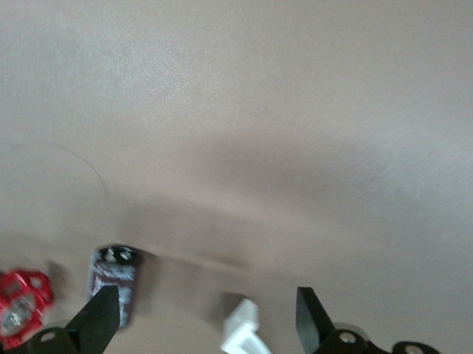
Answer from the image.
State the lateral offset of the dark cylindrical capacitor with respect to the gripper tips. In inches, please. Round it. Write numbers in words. Left two inches
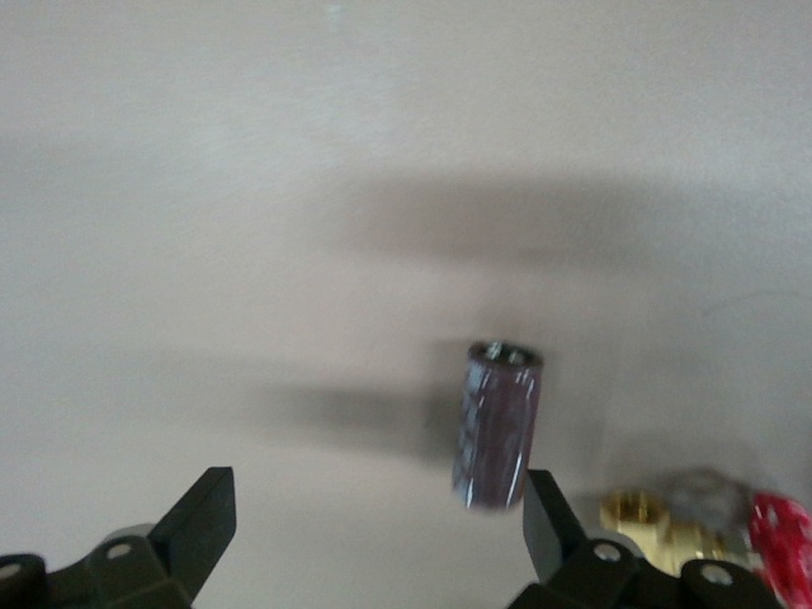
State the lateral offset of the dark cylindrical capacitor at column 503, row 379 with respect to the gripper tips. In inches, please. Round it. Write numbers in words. Right two inches
